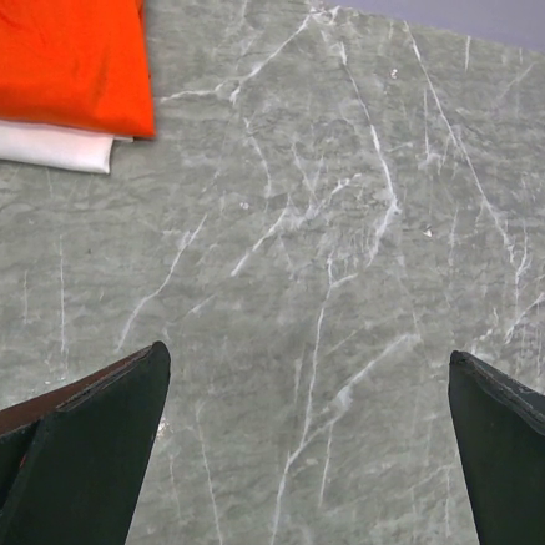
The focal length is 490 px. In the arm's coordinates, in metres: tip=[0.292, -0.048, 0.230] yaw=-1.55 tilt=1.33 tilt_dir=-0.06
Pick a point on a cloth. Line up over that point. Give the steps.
Cloth: pixel (21, 142)
Where the gripper would land: (215, 451)
Gap right in the picture ≈ -0.168 m
Gap up in the picture ≈ 0.205 m
Picture right, in the arm's axes = (cos(yaw), sin(yaw)) = (cos(-1.55), sin(-1.55)) = (0.021, -1.000)
Picture up, in the arm's axes = (-sin(yaw), cos(yaw)) = (1.000, 0.021)
Move = gap right · picture right + gap up · picture up = -0.168 · (0.021, -1.000) + 0.205 · (1.000, 0.021) = (0.201, 0.172) m
New position = tip + move = (0.292, -0.048) + (0.201, 0.172) = (0.493, 0.124) m
Length of the move = √(0.201² + 0.172²) = 0.265 m
Lined up before moving (within 0.02 m)? 0.265 ≥ 0.02, so no
